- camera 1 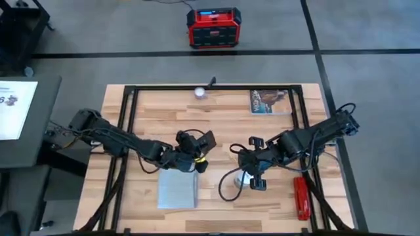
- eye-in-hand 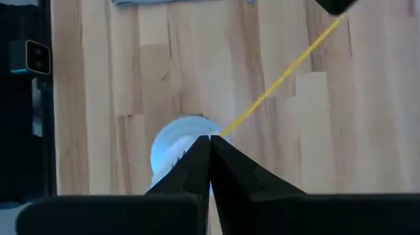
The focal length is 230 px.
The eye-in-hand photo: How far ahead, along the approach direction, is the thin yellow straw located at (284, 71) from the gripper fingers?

approximately 23.5 cm

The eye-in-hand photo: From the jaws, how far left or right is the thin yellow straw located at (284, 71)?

right: 12.6 cm

